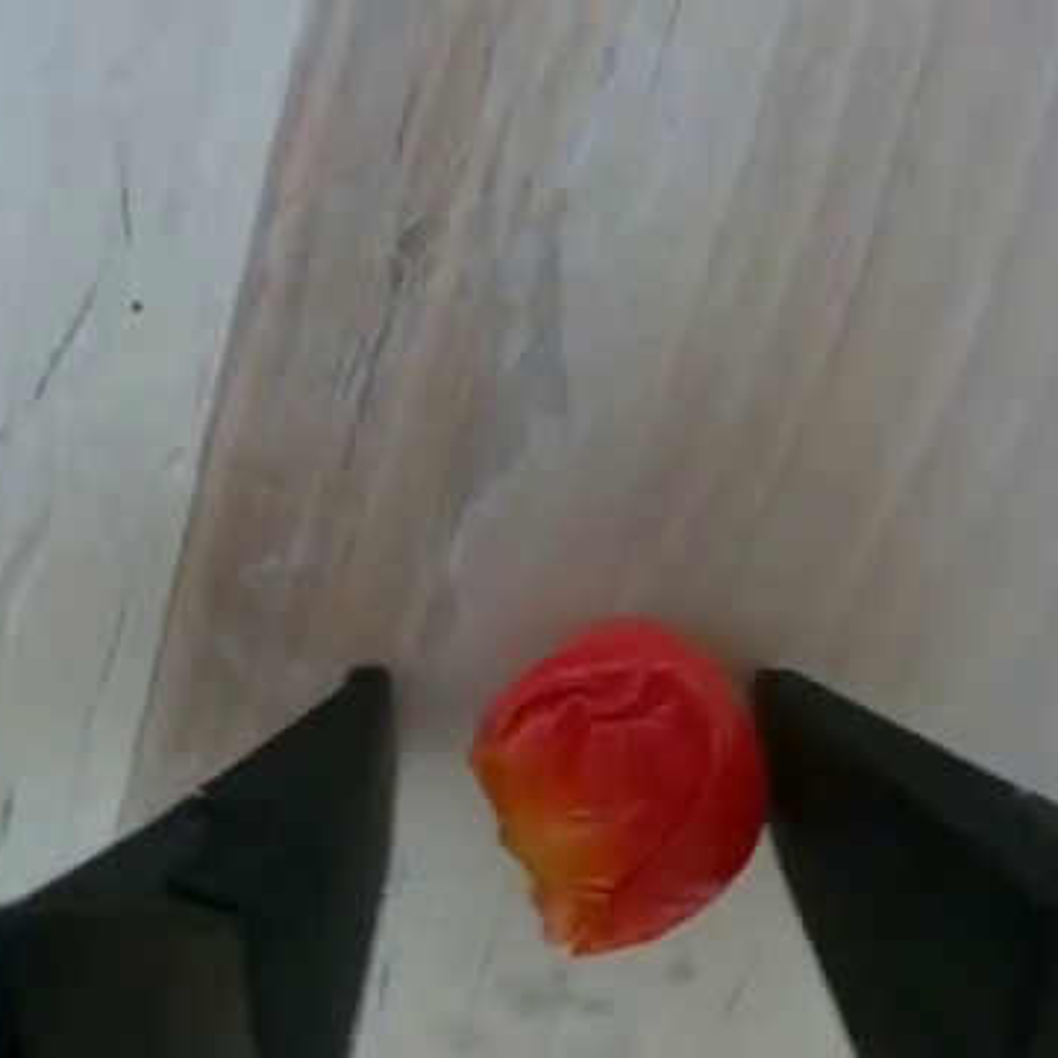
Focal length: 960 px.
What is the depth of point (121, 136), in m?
0.09
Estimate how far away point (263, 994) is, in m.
0.06
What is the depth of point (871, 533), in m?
0.10
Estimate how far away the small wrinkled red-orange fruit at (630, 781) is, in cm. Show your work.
Physical span ≈ 2.8 cm
Opposite edges: (565, 645), (695, 915)
Span in the image = √((695 - 565)² + (915 - 645)²) = 300 px
Depth = focal length · physical span / span in the image = 960 · 2.8 / 300 = 9.0 cm
